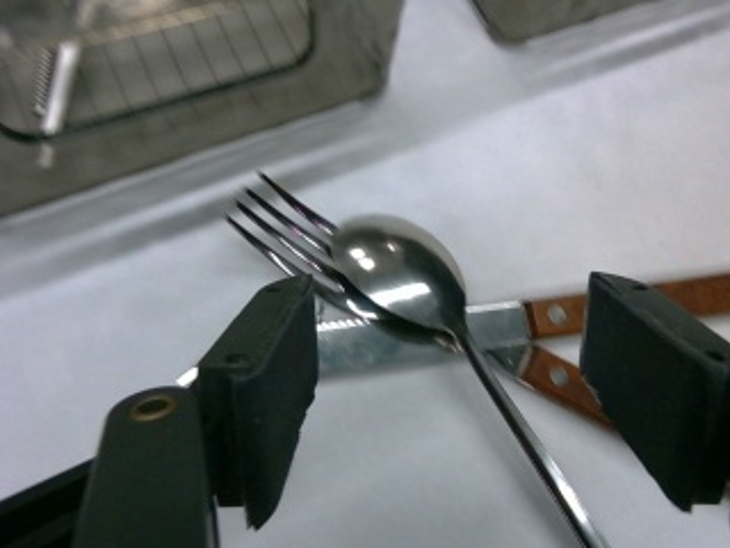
measured distance the thin handle @ (523, 439) to the spot at pixel (112, 496) (centimetres) ... 12.7
range the spoon @ (409, 268) to the spot at pixel (238, 496) (centimetres) ... 9.8
the spot at pixel (238, 496) depth from viewpoint (centimetres) ... 7.1
the fork @ (325, 275) to the spot at pixel (375, 297) dist (centimetres) ... 2.0
lens-to-spoon @ (409, 268) distance (centimetres) ... 15.8
the thin handle @ (523, 439) z-depth (centimetres) ... 15.1
viewer distance to the fork @ (325, 275) (centimetres) ... 16.4
